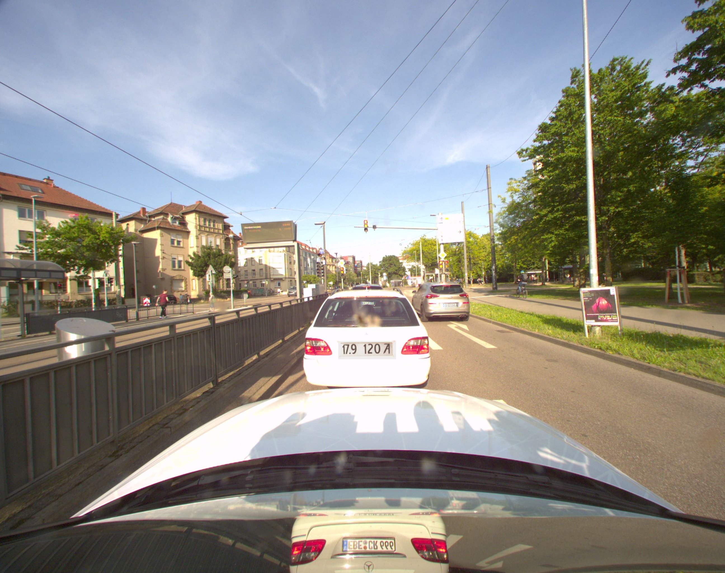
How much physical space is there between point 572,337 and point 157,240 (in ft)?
180

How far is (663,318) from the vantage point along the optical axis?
7.85 metres

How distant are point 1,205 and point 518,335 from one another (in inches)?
1996

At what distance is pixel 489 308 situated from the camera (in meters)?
13.8

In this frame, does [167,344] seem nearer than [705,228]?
Yes

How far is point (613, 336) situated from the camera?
6352 mm

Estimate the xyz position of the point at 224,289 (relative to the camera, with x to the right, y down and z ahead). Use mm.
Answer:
(-27370, 984, 51761)

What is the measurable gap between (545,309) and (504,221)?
13.3 m

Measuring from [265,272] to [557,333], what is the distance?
75.2m

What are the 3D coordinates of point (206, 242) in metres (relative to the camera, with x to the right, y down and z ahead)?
(-29.06, -7.44, 48.86)

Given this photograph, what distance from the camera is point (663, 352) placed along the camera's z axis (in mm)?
4902

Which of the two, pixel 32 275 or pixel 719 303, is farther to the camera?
pixel 719 303

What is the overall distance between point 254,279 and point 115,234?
48.4m

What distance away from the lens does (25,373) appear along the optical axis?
5858mm

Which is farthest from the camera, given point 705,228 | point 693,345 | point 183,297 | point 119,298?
point 183,297

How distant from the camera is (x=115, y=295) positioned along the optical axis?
36827mm

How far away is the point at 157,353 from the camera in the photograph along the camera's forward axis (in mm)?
2766

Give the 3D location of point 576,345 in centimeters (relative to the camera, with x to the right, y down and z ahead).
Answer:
(468, 134, 607)

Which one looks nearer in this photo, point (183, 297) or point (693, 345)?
point (693, 345)

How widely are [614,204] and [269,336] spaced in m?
15.1

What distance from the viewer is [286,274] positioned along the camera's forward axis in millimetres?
76709

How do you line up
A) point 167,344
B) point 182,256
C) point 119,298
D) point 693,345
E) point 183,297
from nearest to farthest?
point 167,344, point 693,345, point 119,298, point 183,297, point 182,256

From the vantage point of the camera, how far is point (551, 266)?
17.8 meters
